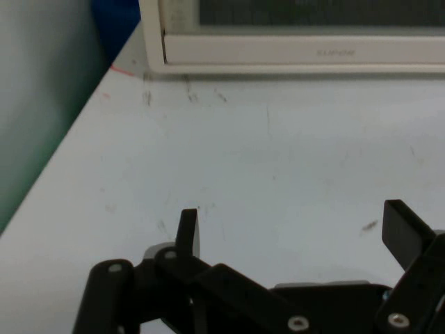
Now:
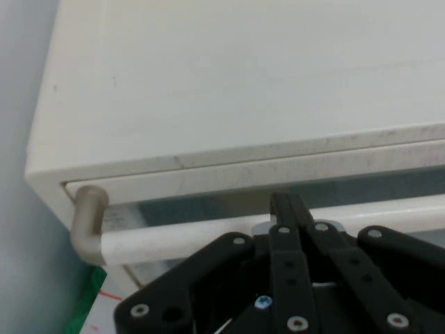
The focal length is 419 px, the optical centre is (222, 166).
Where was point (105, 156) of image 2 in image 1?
out of view
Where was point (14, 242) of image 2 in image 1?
[22, 22]
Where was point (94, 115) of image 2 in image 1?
out of view
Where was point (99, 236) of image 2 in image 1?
out of view
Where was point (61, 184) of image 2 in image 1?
out of view
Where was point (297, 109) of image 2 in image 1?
out of view
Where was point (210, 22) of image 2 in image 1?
out of view
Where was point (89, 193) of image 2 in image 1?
out of view
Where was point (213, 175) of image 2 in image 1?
out of view
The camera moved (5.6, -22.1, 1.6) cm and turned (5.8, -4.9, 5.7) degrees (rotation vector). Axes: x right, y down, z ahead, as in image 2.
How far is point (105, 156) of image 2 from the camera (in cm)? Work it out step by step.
In image 1: out of view, so can't triangulate
Estimated depth ≈ 26.8 cm
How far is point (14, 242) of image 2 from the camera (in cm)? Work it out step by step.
In image 1: (22, 22)
Lens distortion: small
Without the rotation = (22, 22) rotated by (-5.8, 4.9, -5.7) degrees = (59, 90)
Disparity in y = 90 − 242 = -152 px
Pixels from centre = 90 − 166 = -76 px
Depth = (focal length × move down − pixels from centre × move ahead) / disparity = (419 × (-22.1) − (-76) × 1.6) / (-152) = (-9259.9 − (-121.6)) / (-152) = -9138.3 / (-152) = 60.1 cm
